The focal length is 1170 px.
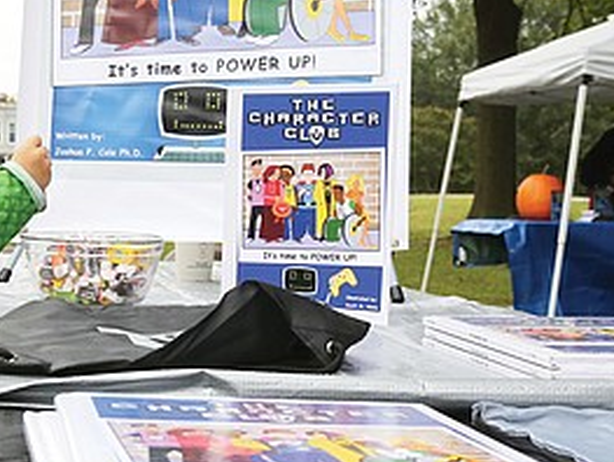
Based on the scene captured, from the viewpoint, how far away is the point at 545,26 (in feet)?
169

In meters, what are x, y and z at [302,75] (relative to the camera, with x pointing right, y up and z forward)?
(-0.01, 0.33, 2.48)

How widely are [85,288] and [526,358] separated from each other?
0.96 m

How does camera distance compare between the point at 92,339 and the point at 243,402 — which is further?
the point at 92,339

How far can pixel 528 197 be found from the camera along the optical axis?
9679 millimetres

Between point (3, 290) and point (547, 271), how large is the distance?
583 centimetres

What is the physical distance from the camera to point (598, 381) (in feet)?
4.87

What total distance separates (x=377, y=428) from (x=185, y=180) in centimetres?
160

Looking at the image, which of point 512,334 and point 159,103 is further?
point 159,103

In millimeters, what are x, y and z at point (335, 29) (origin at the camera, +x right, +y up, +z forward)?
(56, 422, 2468)

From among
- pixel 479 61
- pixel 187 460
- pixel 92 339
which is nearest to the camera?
pixel 187 460

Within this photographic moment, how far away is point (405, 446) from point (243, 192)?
1281 millimetres

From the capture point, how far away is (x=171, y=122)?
102 inches

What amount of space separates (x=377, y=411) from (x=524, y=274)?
6.82 metres

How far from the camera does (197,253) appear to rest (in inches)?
112

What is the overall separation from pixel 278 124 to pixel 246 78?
0.31 m

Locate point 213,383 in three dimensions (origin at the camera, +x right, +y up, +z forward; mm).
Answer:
(-116, -190, 1438)

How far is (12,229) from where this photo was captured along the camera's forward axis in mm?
1501

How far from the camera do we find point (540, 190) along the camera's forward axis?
9.59m

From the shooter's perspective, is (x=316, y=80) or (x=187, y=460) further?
(x=316, y=80)

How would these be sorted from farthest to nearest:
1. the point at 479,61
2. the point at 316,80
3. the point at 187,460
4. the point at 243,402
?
the point at 479,61
the point at 316,80
the point at 243,402
the point at 187,460

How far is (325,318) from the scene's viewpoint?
1.63 metres

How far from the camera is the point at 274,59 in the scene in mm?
2485
